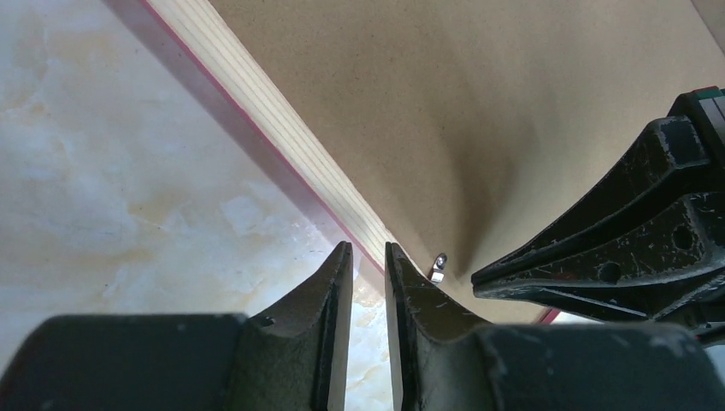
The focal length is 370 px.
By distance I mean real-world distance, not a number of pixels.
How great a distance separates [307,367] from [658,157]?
0.13m

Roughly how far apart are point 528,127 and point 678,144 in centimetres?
8.6

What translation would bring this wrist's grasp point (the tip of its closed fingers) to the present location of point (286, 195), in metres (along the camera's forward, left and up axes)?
(0.013, 0.036, 0.024)

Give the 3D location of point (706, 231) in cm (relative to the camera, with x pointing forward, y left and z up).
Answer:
(10.6, -9.8, -0.8)

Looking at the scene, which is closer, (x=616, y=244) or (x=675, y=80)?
(x=616, y=244)

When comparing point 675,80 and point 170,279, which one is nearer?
point 170,279

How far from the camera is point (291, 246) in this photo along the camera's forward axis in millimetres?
170

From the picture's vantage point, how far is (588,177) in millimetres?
244

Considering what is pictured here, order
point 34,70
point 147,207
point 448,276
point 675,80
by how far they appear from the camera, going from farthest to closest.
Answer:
point 675,80
point 448,276
point 147,207
point 34,70

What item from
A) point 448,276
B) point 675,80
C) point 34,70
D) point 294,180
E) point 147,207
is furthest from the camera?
point 675,80

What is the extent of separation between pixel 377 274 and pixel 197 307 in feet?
0.29

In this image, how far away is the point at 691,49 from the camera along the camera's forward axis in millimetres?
257

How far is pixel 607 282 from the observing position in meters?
0.14

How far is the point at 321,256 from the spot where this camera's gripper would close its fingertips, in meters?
0.04

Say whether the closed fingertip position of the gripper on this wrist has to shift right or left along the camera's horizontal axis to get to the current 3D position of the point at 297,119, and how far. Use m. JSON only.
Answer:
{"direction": "left", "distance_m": 0.028}

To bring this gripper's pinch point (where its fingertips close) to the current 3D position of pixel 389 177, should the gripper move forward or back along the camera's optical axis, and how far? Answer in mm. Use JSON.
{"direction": "forward", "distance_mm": 22}

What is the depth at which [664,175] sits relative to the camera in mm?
121

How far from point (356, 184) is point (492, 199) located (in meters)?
0.09

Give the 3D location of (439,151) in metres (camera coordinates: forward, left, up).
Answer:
(0.180, -0.035, 0.026)

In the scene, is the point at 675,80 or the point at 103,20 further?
the point at 675,80

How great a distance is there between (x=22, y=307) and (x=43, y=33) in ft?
0.30

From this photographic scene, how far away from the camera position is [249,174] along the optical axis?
0.497 ft

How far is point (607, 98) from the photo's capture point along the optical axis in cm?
22.8

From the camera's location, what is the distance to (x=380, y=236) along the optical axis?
0.18 m

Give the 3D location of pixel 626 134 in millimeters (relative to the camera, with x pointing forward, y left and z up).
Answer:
(250, -176, 49)

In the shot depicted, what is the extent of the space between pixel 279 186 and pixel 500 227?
0.13m

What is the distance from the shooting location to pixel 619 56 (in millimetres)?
221
